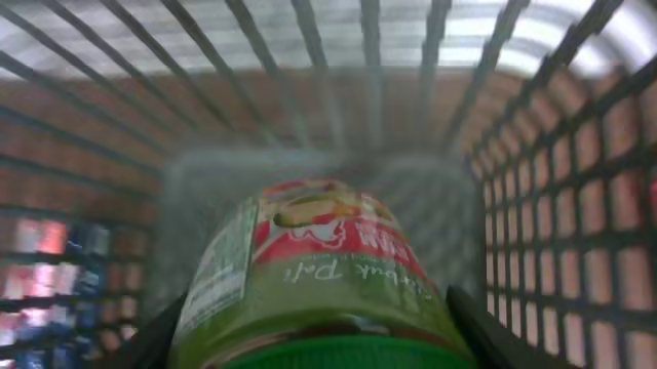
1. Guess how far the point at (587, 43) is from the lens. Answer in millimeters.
162 millimeters.
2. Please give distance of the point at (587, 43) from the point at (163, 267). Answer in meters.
0.416 meters.
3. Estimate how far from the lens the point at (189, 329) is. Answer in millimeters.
67 millimeters.
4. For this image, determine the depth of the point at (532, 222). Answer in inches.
9.2 inches.
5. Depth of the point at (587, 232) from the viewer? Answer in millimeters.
178 millimeters.
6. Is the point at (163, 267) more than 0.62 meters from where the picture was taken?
No.
